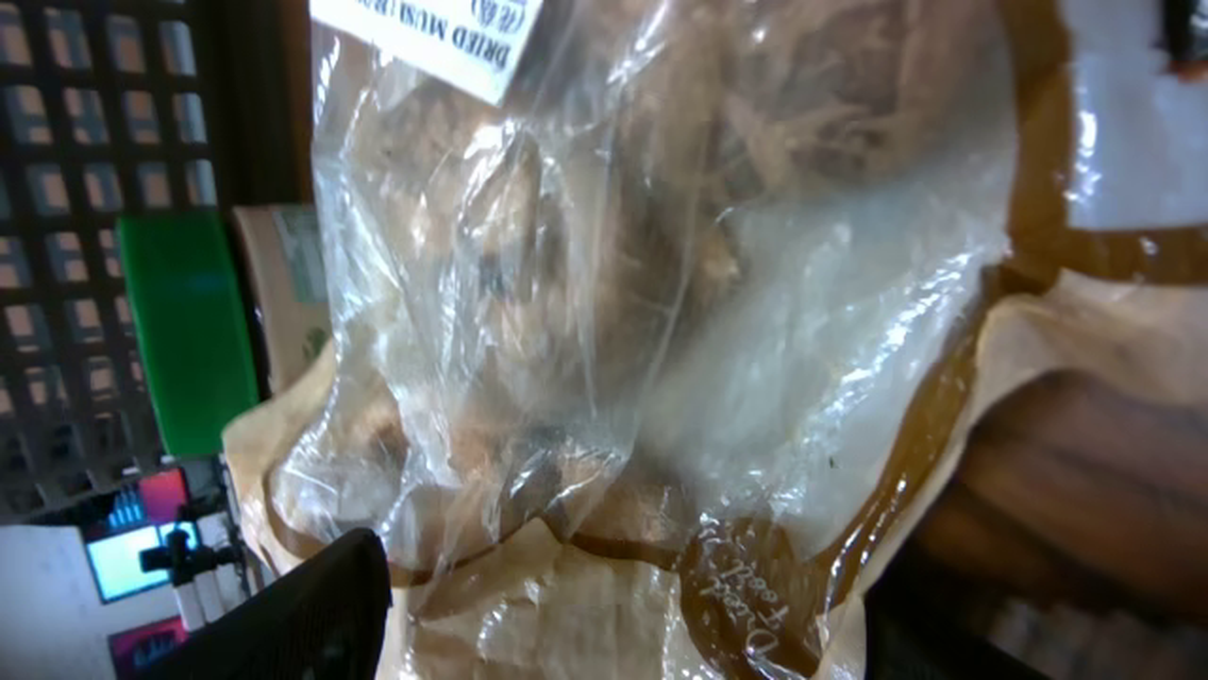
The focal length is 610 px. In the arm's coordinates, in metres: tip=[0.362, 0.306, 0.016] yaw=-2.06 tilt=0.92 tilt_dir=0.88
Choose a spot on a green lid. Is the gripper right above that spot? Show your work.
Green lid: pixel (182, 284)
Spot straight below the gripper: (674, 526)
Offset right in the picture ≈ -0.124 m
Offset up in the picture ≈ 0.030 m
Picture right, in the arm's axes = (cos(yaw), sin(yaw)) = (cos(-2.06), sin(-2.06)) = (-0.470, -0.883)
Picture up, in the arm's axes = (-sin(yaw), cos(yaw)) = (0.883, -0.470)
Move = offset right * picture right + offset up * picture up = -0.124 * (-0.470, -0.883) + 0.030 * (0.883, -0.470) = (0.085, 0.095) m
Goal = tip + move = (0.362, 0.306) + (0.085, 0.095) = (0.447, 0.401) m
Length of the move = sqrt(0.085^2 + 0.095^2) = 0.127 m
Lined up (within 0.02 m)? 0.127 >= 0.02, so no
